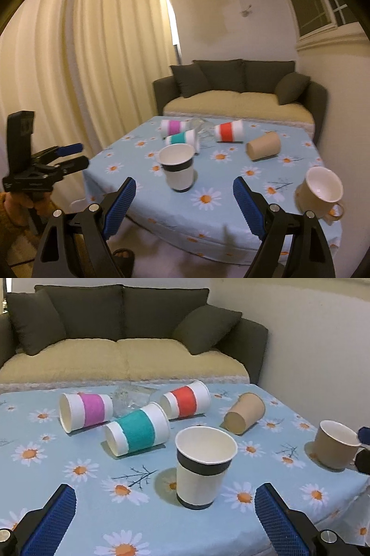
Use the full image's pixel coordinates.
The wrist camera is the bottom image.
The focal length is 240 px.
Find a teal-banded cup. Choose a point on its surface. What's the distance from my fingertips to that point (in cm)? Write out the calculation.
Where the fingertips would meet: pixel (166, 484), depth ≈ 13.1 cm
Teal-banded cup: pixel (138, 434), depth ≈ 36.2 cm
Forward = object depth - fingertip depth = 36.2 - 13.1 = 23.1 cm
Right of the fingertips ≈ -4.4 cm
Down from the fingertips ≈ -1.6 cm
Total distance = sqrt(forward^2 + right^2 + down^2) = sqrt(23.1^2 + (-4.4)^2 + (-1.6)^2) = 23.6 cm
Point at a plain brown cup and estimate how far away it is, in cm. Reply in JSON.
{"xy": [245, 413], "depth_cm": 45.3}
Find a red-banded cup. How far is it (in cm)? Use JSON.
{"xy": [185, 400], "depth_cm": 47.9}
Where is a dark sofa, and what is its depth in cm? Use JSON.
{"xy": [119, 336], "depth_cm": 133.5}
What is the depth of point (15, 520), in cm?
23.5
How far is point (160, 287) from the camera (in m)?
1.409
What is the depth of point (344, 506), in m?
0.344
